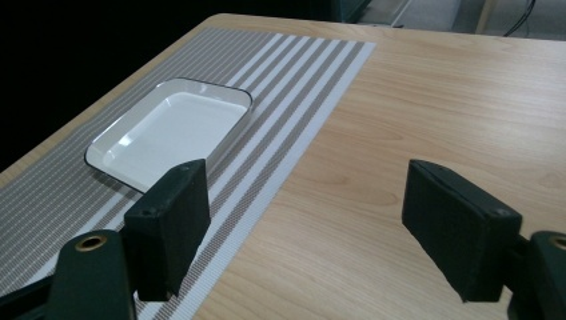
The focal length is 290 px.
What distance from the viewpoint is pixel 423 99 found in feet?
0.928

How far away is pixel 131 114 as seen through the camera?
1.134ft

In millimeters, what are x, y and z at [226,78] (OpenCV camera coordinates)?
(-73, -107, 379)

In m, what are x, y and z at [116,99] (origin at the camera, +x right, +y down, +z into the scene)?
(-0.230, -0.084, 0.402)

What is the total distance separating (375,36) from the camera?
37.2cm

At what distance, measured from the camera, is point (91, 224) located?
266 millimetres

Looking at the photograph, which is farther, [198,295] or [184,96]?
[184,96]

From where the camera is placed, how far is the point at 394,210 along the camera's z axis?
21.6 centimetres

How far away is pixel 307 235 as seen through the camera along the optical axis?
0.217m

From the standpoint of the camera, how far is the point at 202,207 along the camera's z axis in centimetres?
8.8

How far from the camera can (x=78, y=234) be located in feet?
0.859

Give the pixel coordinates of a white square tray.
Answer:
[167, 131]

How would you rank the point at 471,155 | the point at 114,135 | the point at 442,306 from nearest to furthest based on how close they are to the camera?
the point at 442,306 → the point at 471,155 → the point at 114,135

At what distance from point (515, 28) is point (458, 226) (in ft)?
5.369

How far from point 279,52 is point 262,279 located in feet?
0.978

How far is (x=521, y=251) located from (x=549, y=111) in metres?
0.258

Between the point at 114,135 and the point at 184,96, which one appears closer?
the point at 114,135

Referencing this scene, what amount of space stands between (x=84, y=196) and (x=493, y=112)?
0.396 metres
